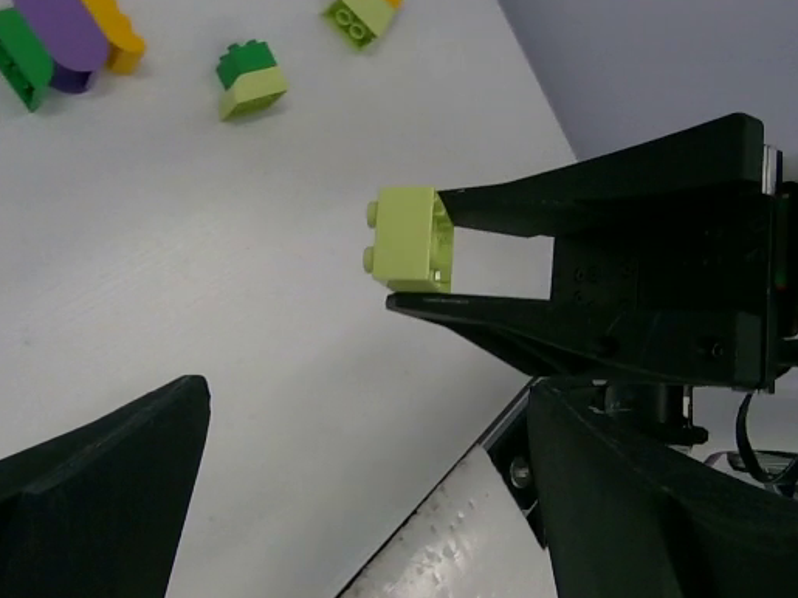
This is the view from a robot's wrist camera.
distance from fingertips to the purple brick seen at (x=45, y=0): 0.353 meters.
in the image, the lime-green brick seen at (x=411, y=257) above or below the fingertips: Above.
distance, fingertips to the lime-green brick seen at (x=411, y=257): 0.066 meters.
